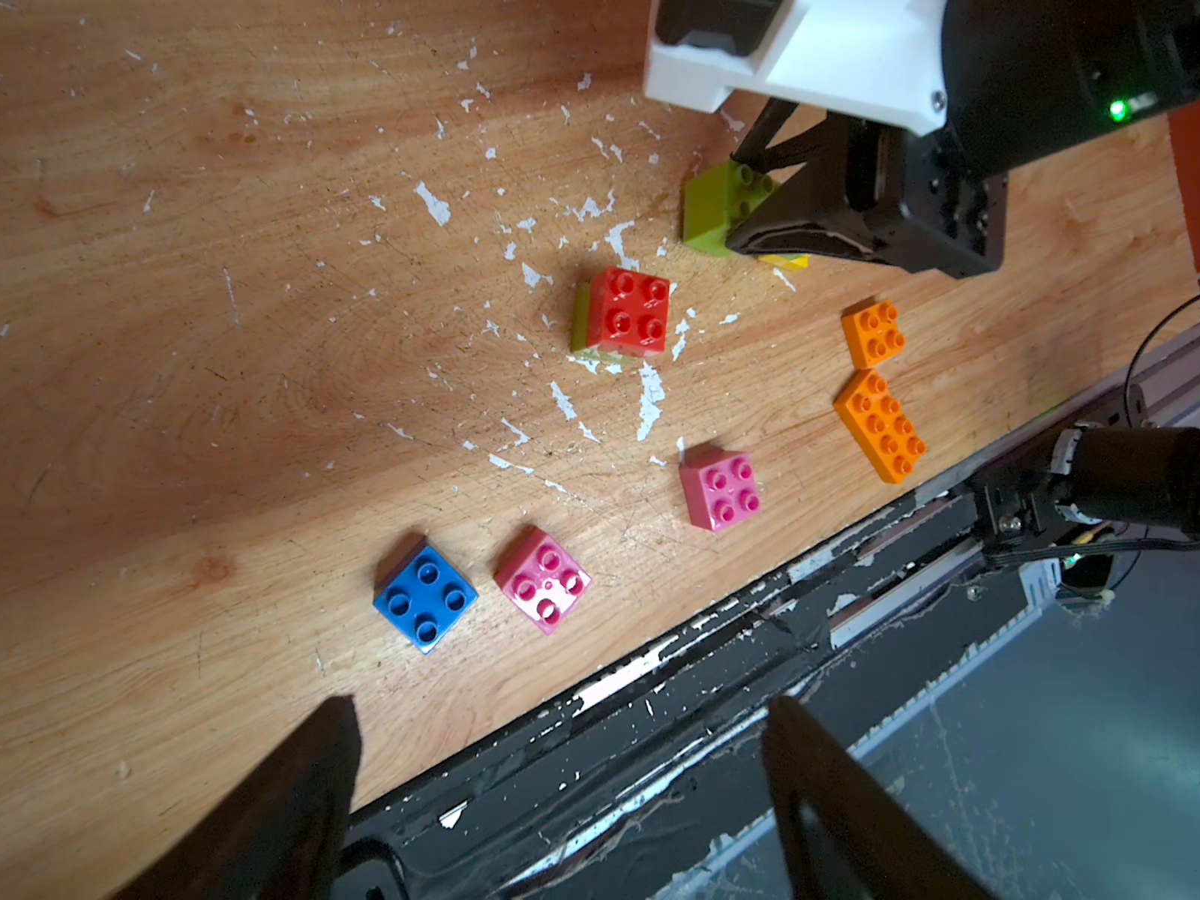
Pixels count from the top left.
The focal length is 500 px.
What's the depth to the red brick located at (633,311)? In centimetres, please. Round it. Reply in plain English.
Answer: In camera coordinates, the red brick located at (633,311) has a depth of 22 cm.
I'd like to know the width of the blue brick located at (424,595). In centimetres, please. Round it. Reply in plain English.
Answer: Width-wise, the blue brick located at (424,595) comes in at 3 cm.
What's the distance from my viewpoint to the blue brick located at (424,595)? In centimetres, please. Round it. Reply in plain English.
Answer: The blue brick located at (424,595) appears at a camera distance of 21 cm.
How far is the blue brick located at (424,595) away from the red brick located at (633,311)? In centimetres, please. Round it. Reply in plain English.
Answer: Between the blue brick located at (424,595) and the red brick located at (633,311), the distance is 15 cm.
